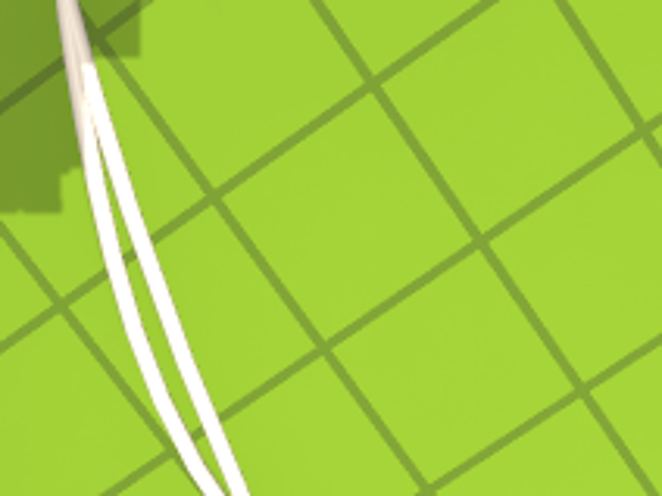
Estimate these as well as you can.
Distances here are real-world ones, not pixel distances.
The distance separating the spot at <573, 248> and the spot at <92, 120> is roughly 11.5 centimetres.
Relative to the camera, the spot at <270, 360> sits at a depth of 24.3 centimetres.
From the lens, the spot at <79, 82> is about 22.4 centimetres away.
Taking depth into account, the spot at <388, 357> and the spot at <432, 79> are 6.6 centimetres apart.
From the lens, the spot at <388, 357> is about 24.5 centimetres away.
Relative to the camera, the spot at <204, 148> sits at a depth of 23.3 centimetres.
